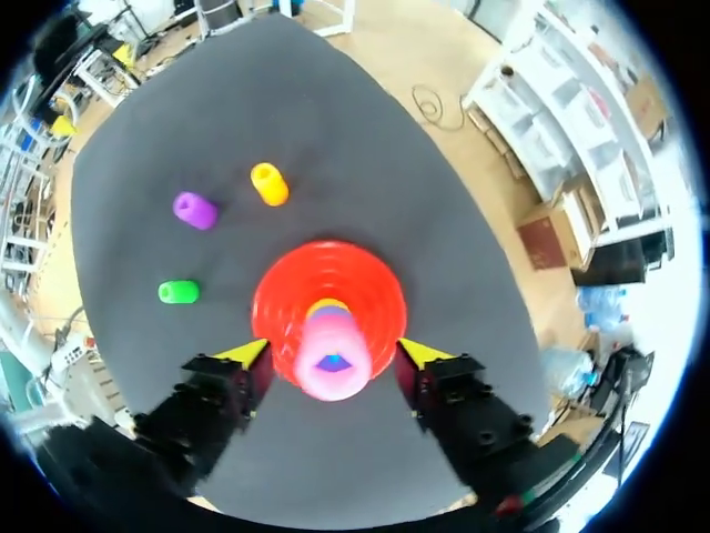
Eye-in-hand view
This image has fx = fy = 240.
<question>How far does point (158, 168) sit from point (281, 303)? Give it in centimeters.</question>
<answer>30.7 cm.</answer>
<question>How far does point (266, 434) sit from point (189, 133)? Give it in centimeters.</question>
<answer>47.0 cm.</answer>
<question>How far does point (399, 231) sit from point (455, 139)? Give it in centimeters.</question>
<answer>121.3 cm.</answer>
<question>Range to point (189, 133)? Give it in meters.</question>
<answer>0.280 m.</answer>
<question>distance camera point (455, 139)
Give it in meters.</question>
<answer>1.112 m.</answer>
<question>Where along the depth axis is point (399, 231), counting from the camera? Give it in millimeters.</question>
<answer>276 mm.</answer>
